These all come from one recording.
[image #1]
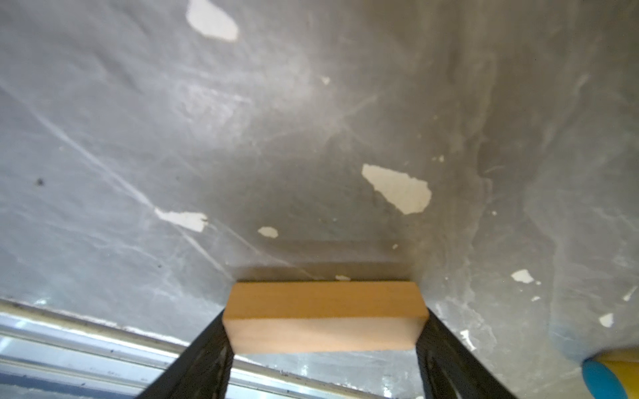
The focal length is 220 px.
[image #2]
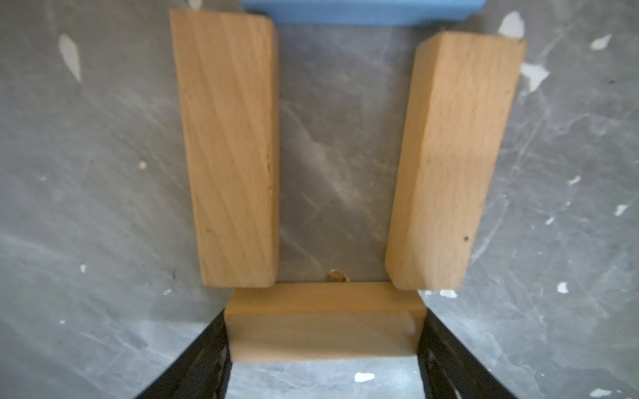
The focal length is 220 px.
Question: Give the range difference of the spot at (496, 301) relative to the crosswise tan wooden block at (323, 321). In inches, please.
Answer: 1.0 inches.

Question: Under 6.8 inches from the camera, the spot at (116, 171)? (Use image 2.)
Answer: Yes.

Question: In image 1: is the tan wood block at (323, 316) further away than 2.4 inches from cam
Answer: Yes.

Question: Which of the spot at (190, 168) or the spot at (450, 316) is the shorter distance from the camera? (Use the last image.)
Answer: The spot at (190, 168).

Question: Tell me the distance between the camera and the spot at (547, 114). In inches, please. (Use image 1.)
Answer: 2.5 inches.

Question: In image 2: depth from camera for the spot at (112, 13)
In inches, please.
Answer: 2.6 inches.

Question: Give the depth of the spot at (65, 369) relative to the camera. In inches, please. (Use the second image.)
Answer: 4.1 inches.

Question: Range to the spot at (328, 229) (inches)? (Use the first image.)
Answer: 3.2 inches.

